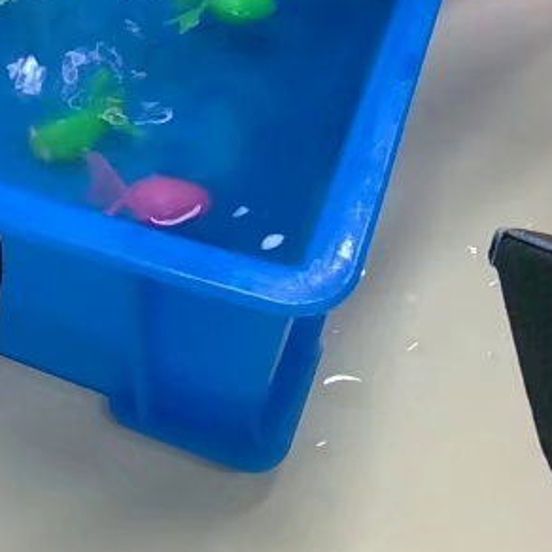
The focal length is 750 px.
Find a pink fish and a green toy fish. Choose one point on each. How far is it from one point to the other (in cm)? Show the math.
Pink fish: pixel (163, 201), depth: about 21.4 cm
Green toy fish: pixel (235, 6), depth: about 25.9 cm
Offset in the image plane: about 7.6 cm
Depth offset = 25.9 - 21.4 = 4.5 cm
Distance = sqrt(offset in the image plane^2 + depth offset^2) = sqrt(7.6^2 + 4.5^2) = 8.8 cm
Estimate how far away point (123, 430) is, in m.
0.195
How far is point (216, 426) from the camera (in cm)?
19.0
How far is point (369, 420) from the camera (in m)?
0.201
